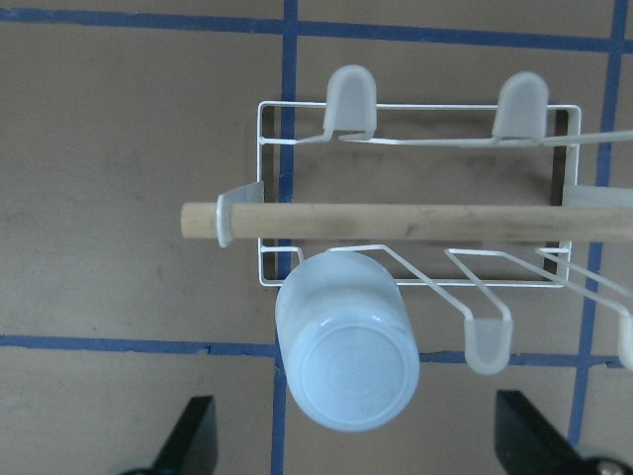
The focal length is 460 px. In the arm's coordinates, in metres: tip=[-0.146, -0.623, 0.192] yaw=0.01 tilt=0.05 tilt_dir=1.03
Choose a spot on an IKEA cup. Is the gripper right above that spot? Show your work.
IKEA cup: pixel (345, 362)
Going straight down, the gripper lands at: (345, 371)
Offset right in the image ≈ 0.000 m
Offset up in the image ≈ 0.004 m
Image right, in the arm's axes = (cos(yaw), sin(yaw)) = (cos(0.01), sin(0.01)) = (1.000, 0.010)
Image up, in the arm's axes = (-sin(yaw), cos(yaw)) = (-0.010, 1.000)
Move = offset right · image right + offset up · image up = 0.000 · (1.000, 0.010) + 0.004 · (-0.010, 1.000) = (0.000, 0.004) m
Target = tip + move = (-0.146, -0.623) + (0.000, 0.004) = (-0.146, -0.619) m
Distance to move = √(0.000² + 0.004²) = 0.004 m
Lined up (within 0.02 m)? 0.004 < 0.02, so yes
